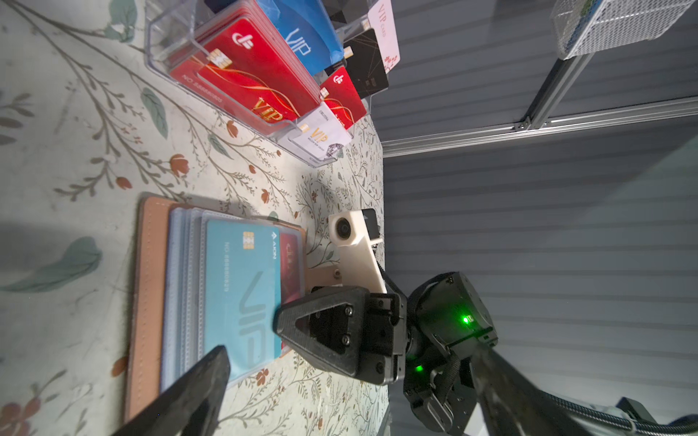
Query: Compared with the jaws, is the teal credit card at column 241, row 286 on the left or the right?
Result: left
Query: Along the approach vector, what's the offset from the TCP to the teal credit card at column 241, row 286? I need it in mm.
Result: 59
